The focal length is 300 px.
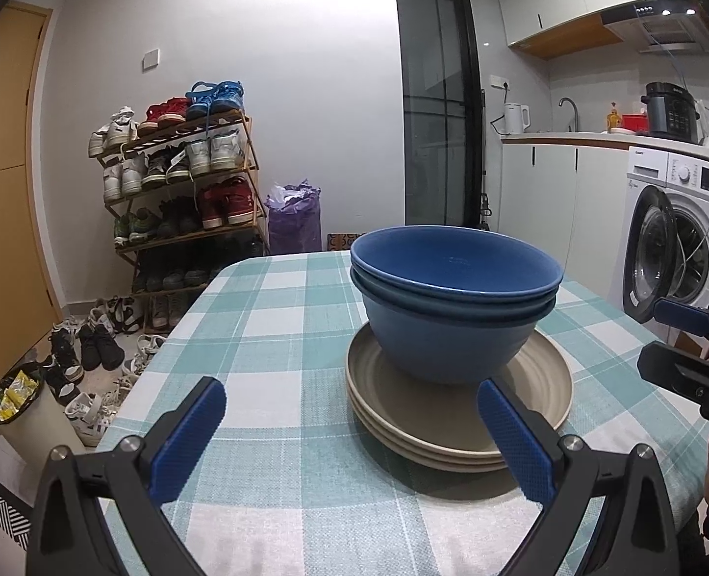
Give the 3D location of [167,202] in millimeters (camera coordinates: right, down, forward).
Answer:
(-781, -362, 1050)

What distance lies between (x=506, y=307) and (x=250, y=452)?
0.20m

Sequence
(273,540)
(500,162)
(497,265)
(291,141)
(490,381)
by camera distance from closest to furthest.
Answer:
(490,381) → (273,540) → (497,265) → (291,141) → (500,162)

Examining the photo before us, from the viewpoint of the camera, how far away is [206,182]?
1.01m

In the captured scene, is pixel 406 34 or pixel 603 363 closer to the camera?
pixel 603 363

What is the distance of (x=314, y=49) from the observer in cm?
100.4

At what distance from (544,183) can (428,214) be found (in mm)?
857

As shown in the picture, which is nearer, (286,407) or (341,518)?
(341,518)

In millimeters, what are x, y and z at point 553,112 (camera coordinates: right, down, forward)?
(1583, -1399, 1703)

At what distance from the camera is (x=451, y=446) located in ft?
0.58

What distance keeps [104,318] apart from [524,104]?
2.98m

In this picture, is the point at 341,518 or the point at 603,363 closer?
the point at 341,518

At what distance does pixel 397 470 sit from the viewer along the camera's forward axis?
18.0cm

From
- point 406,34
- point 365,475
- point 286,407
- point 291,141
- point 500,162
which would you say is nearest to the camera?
point 365,475

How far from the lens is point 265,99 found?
3.523 feet

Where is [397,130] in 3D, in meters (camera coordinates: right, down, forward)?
(0.191, -0.698, 1.200)

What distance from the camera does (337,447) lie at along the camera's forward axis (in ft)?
0.66

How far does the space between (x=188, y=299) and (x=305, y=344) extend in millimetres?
1113

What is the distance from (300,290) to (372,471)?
0.33 metres

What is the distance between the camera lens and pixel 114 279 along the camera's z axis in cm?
128.8

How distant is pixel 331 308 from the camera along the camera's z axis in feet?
1.36

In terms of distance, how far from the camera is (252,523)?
0.449 ft

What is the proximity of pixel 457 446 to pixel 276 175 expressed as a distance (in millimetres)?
1265
